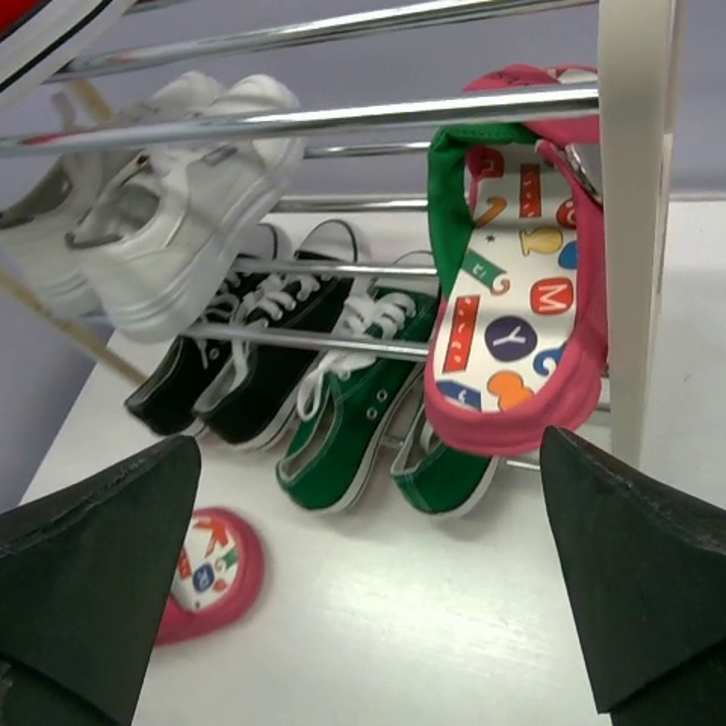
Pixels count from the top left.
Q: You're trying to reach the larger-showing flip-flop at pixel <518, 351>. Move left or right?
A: right
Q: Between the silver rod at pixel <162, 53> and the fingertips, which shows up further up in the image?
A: the silver rod at pixel <162, 53>
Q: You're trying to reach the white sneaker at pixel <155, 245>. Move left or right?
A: left
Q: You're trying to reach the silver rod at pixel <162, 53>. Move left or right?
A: left
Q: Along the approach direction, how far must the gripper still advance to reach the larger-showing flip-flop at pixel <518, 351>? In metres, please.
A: 0.100
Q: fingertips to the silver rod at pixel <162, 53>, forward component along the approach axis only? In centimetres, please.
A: 28.7
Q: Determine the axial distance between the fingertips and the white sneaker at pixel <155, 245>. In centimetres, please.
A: 21.6
